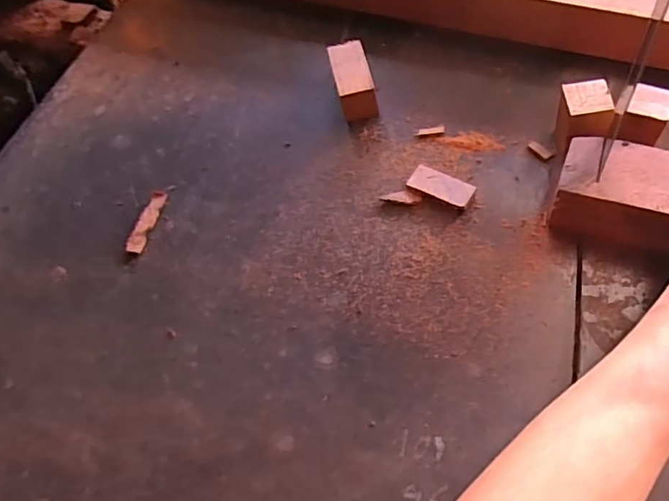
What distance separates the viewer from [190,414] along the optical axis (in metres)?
0.372

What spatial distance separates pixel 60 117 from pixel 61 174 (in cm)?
6.2

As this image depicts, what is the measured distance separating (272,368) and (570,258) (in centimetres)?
21.2

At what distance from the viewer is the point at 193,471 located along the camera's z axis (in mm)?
357

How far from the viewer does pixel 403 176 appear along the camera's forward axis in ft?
1.363

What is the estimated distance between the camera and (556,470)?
0.775ft

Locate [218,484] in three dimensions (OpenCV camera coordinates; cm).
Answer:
(-6.2, 13.6, 35.0)

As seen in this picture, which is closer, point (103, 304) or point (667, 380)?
point (667, 380)

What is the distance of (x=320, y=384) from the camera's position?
14.21 inches

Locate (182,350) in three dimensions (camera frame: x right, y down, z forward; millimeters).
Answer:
(-93, 64, 389)

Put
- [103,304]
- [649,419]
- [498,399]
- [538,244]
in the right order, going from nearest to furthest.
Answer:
[649,419], [498,399], [538,244], [103,304]

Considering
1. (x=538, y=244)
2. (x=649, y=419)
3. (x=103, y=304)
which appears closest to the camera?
(x=649, y=419)

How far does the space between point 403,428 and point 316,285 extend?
0.114 meters

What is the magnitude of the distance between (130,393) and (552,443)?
262 mm

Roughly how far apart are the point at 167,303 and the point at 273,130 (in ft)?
0.496

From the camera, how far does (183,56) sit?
51.2 centimetres

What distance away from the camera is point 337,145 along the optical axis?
1.442 feet

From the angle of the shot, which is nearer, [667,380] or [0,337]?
[667,380]

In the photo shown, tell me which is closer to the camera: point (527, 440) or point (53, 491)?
point (527, 440)

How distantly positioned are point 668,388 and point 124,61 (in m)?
0.502

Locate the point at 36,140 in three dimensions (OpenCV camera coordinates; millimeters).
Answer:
(-230, -90, 500)

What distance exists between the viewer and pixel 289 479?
342mm

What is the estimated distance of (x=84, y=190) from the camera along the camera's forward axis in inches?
18.29
